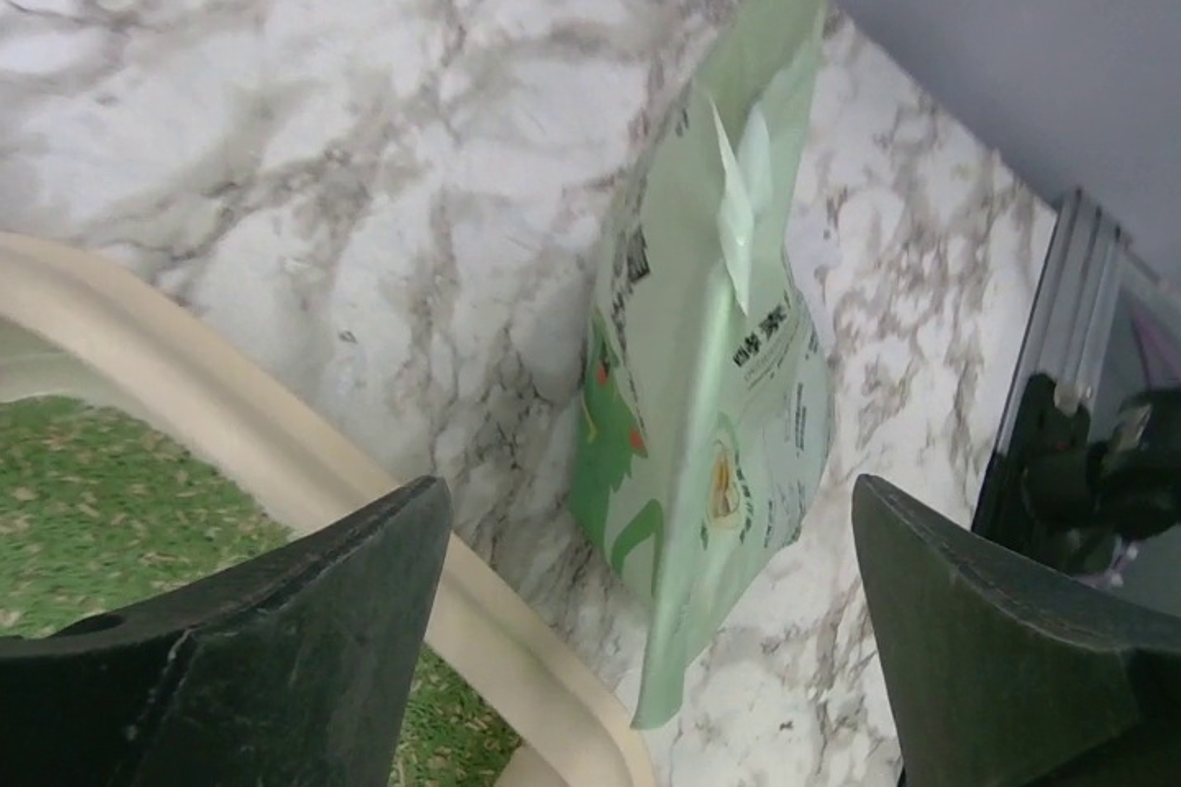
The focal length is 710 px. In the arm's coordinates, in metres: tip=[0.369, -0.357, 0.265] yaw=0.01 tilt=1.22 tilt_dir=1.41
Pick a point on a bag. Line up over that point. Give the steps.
Bag: pixel (709, 381)
Where the gripper would land: (460, 572)
Error right in the image ~ 0.031 m
Error up in the image ~ 0.039 m
Image right, in the arm's axes = (cos(yaw), sin(yaw)) = (cos(0.01), sin(0.01)) = (1.000, 0.010)
Image up, in the arm's axes = (-sin(yaw), cos(yaw)) = (-0.010, 1.000)
Move = error right * image right + error up * image up = 0.031 * (1.000, 0.010) + 0.039 * (-0.010, 1.000) = (0.031, 0.039) m
New position = tip + move = (0.369, -0.357) + (0.031, 0.039) = (0.400, -0.318) m
Distance to move = sqrt(0.031**2 + 0.039**2) = 0.050 m
Already lined up (within 0.02 m)? 0.050 >= 0.02, so no
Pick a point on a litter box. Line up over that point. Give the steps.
Litter box: pixel (91, 340)
Where the gripper would land: (460, 572)
Error right in the image ~ -0.127 m
Error up in the image ~ 0.046 m
Image right, in the arm's axes = (cos(yaw), sin(yaw)) = (cos(0.01), sin(0.01)) = (1.000, 0.010)
Image up, in the arm's axes = (-sin(yaw), cos(yaw)) = (-0.010, 1.000)
Move = error right * image right + error up * image up = -0.127 * (1.000, 0.010) + 0.046 * (-0.010, 1.000) = (-0.127, 0.045) m
New position = tip + move = (0.369, -0.357) + (-0.127, 0.045) = (0.242, -0.312) m
Distance to move = sqrt((-0.127)**2 + 0.045**2) = 0.135 m
Already lined up (within 0.02 m)? 0.135 >= 0.02, so no
